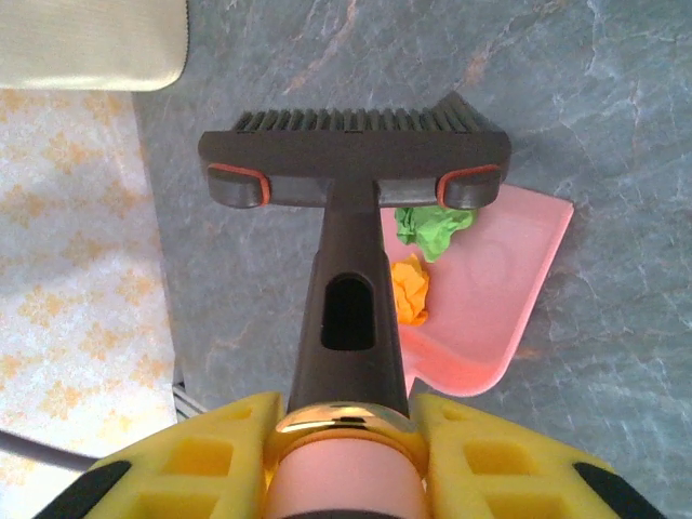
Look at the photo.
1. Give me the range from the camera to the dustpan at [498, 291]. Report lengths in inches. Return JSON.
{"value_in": 10.0}
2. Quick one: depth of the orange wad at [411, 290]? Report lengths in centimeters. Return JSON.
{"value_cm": 28.8}
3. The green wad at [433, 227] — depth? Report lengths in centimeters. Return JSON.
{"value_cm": 23.6}
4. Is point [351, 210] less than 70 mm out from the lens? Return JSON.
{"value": false}
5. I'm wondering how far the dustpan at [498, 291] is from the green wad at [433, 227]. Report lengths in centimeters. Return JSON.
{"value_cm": 5.9}
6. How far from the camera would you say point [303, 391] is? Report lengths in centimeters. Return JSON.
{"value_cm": 8.2}
